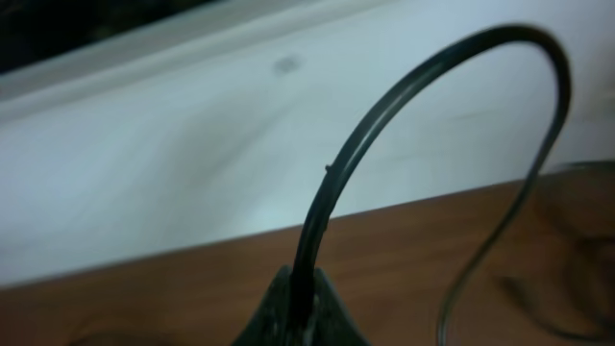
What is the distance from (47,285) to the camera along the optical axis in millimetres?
674

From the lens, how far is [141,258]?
2.138 ft

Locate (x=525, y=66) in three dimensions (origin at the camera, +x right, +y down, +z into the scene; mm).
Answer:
(239, -114, 335)

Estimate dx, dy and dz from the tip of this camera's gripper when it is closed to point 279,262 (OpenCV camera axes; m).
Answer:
(-0.046, 0.129, 0.465)

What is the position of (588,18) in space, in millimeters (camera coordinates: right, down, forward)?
(271, -146, 296)

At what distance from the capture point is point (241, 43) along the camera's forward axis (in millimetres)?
302

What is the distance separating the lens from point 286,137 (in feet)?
1.328

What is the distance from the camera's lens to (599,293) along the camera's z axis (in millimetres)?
410

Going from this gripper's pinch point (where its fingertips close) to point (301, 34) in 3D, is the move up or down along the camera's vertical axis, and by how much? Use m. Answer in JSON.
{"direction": "up", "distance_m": 0.166}

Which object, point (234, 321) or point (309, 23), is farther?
point (234, 321)

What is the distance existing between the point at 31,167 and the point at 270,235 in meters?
0.379

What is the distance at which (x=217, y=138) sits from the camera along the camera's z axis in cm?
40.1

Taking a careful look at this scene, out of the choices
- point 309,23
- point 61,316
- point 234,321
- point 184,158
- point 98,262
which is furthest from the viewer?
point 98,262

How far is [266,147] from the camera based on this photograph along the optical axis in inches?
16.44

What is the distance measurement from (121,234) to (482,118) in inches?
24.82

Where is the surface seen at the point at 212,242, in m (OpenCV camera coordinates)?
(-0.184, 0.142, 0.625)

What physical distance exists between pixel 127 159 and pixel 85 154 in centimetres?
5.3

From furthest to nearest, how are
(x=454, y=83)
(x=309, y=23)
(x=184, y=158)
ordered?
(x=184, y=158) > (x=454, y=83) > (x=309, y=23)

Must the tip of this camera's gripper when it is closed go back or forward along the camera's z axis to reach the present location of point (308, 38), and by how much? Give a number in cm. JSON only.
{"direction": "forward", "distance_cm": 20.6}

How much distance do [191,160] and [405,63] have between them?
29.8 centimetres

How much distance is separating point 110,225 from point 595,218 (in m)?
0.790

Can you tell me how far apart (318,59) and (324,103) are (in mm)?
58

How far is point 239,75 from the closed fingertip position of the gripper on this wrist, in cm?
28.0

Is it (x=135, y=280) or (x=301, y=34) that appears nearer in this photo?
(x=301, y=34)

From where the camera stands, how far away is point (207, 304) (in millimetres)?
549

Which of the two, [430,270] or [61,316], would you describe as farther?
[61,316]

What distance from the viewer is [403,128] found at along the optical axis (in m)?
0.402
